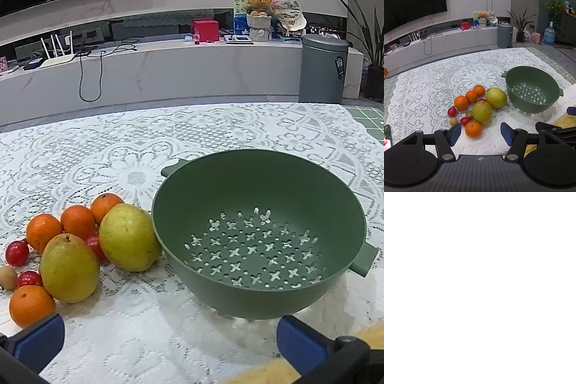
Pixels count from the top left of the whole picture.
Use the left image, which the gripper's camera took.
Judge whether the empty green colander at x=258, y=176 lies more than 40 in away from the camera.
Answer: No.
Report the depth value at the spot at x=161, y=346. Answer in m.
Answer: 0.273 m.
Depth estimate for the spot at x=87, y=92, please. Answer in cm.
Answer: 180.4 cm.
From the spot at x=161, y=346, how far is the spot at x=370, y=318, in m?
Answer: 0.210 m.
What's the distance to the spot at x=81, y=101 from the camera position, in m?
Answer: 1.829 m.
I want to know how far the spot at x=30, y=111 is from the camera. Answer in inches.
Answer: 72.1 in.
